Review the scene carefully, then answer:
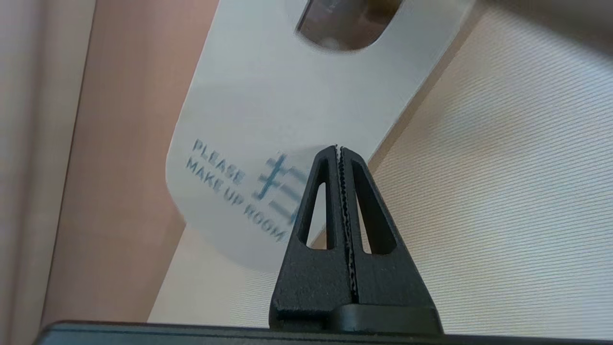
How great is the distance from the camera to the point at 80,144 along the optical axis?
49.9 cm

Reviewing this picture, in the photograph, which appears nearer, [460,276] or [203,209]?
[460,276]

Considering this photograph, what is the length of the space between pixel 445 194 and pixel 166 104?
0.32 m

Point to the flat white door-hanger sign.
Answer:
(268, 101)

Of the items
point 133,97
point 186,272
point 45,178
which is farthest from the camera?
point 45,178

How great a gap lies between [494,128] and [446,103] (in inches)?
0.85

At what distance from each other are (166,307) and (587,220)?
11.87 inches

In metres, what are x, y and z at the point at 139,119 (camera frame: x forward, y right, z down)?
(0.384, -0.211, -0.067)

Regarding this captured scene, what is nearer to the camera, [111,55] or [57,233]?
[111,55]

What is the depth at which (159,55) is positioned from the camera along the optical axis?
34.8 centimetres

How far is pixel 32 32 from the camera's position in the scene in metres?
0.36

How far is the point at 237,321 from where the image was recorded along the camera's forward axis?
0.735ft

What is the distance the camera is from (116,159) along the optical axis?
427 millimetres

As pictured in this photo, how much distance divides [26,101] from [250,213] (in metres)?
0.44

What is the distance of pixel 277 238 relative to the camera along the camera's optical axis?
140 mm

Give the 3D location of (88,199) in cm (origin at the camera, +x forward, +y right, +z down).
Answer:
(49.2, -35.3, 4.2)

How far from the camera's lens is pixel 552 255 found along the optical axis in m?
0.12

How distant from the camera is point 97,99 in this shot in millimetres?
452
